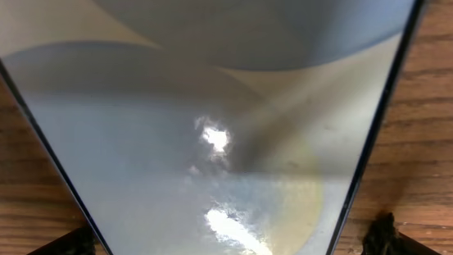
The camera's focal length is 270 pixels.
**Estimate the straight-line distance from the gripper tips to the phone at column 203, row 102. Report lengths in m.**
I estimate 0.058 m.

